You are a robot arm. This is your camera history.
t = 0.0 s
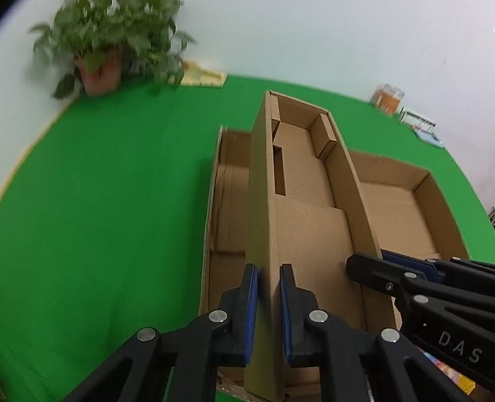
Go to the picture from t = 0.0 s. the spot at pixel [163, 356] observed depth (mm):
63
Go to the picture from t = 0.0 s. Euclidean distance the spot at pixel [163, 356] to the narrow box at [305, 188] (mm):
185
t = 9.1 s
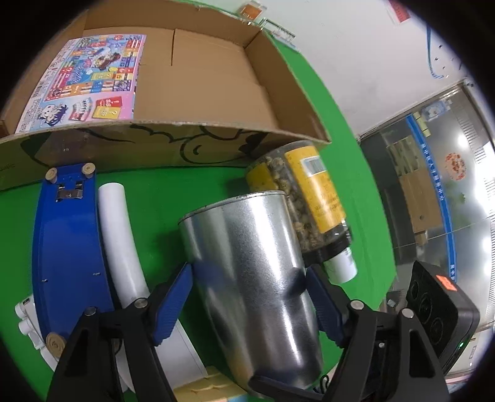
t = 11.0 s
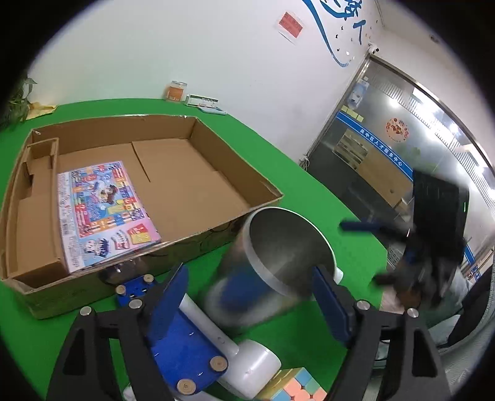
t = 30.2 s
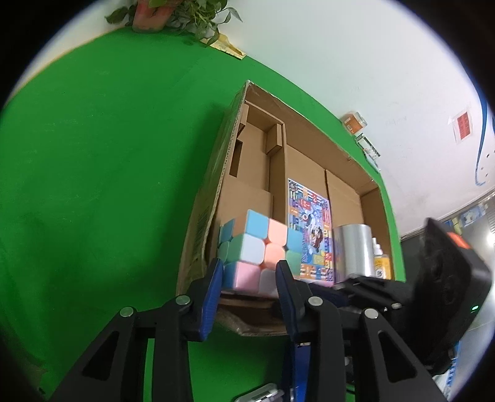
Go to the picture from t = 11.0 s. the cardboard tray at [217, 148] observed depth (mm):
406
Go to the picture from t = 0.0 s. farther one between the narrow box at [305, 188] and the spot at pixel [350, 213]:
narrow box at [305, 188]
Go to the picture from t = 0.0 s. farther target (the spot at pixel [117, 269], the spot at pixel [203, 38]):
spot at pixel [203, 38]
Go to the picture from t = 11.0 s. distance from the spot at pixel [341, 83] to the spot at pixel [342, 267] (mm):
2084
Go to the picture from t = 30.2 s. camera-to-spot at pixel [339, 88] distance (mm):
593
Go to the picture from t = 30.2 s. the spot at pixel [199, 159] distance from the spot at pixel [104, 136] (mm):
143
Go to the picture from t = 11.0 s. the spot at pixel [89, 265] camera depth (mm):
140
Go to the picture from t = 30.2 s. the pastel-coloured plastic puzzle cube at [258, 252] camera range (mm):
123
